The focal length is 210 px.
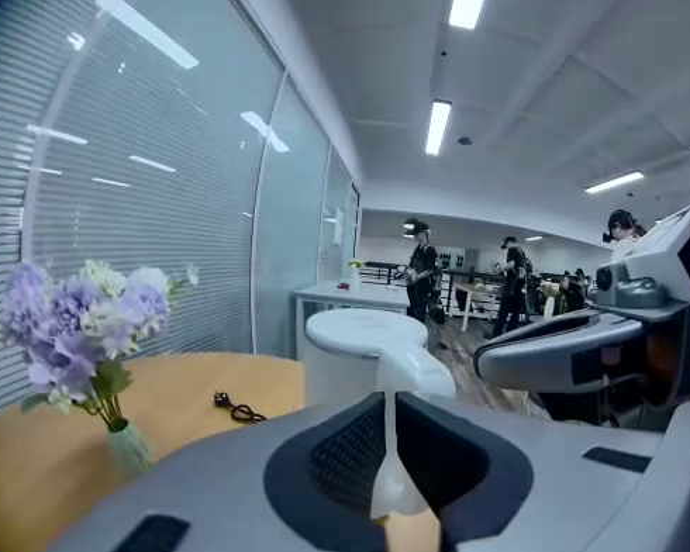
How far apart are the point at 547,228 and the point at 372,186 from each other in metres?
3.471

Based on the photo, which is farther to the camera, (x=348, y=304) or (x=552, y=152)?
(x=552, y=152)

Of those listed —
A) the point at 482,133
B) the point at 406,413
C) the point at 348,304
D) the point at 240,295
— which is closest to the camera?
the point at 406,413

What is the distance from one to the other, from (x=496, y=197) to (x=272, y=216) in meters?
3.741

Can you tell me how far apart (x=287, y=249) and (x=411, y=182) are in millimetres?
2880

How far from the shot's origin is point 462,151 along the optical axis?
3.140 meters

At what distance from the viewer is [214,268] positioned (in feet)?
3.309

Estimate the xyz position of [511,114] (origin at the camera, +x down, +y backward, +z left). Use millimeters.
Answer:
(-2511, -2155, -2340)

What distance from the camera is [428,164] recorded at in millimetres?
3386

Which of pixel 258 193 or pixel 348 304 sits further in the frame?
pixel 348 304

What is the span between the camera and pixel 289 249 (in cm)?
171.6

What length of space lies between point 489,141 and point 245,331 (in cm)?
431.1

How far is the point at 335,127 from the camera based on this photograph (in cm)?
220.0

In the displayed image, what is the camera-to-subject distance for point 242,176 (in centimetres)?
109.3

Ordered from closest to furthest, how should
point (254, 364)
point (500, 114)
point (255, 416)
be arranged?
point (255, 416) < point (254, 364) < point (500, 114)

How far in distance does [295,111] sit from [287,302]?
1.481 meters

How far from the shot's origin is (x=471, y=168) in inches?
124.88

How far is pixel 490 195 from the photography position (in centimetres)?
315.4

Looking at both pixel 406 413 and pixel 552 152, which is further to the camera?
pixel 552 152

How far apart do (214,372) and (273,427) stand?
2.024ft

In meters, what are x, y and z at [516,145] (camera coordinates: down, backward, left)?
(-2.360, -2.643, -2.826)

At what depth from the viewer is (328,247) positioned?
8.507ft

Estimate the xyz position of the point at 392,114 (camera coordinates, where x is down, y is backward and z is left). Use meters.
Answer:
(-2.393, -2.689, -0.598)
